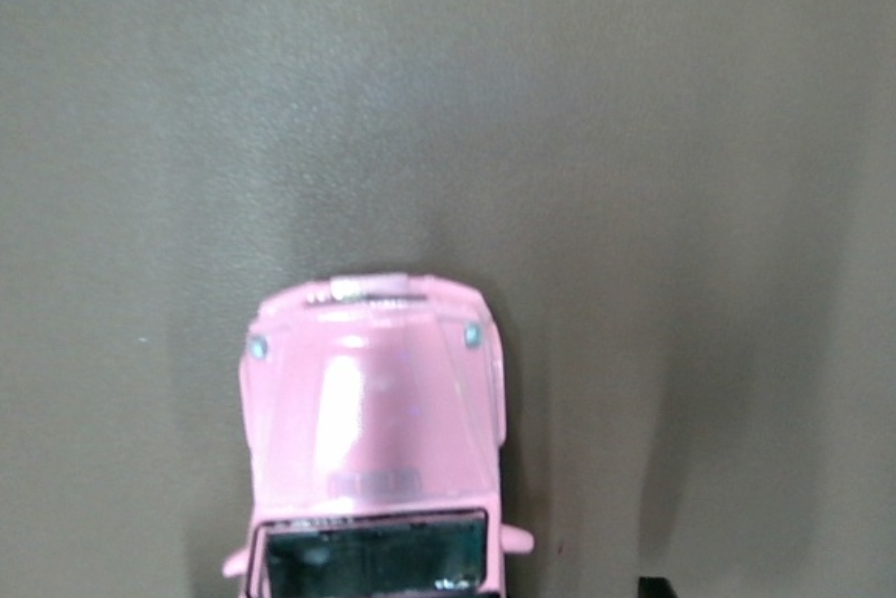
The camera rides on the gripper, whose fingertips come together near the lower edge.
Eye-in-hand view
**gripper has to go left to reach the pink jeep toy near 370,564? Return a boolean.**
true

